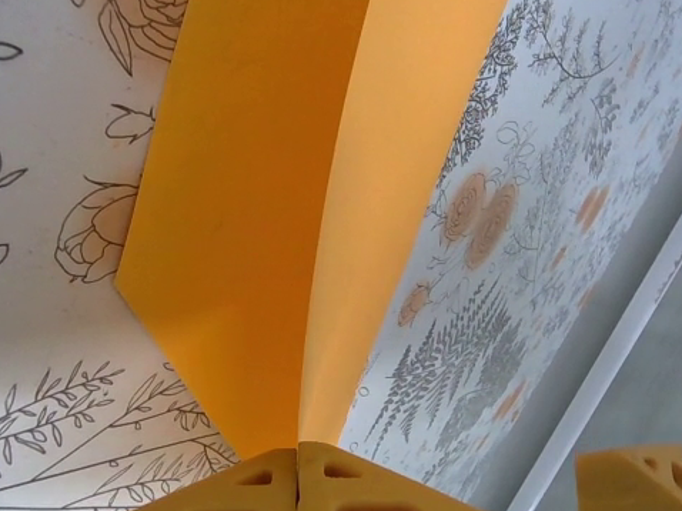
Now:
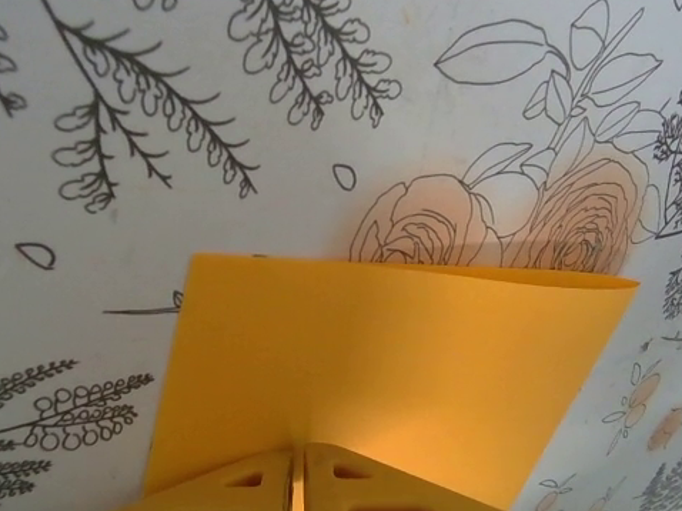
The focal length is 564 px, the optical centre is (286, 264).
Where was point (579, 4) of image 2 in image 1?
out of view
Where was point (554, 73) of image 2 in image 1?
out of view
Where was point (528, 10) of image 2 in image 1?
out of view
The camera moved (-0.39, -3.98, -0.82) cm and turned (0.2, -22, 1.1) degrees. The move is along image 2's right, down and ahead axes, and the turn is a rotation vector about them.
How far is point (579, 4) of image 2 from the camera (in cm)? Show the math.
In image 1: out of view, so can't triangulate
Depth by eye ≈ 8.0 cm
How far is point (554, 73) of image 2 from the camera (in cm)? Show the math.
In image 1: out of view, so can't triangulate
Depth by eye ≈ 8.3 cm
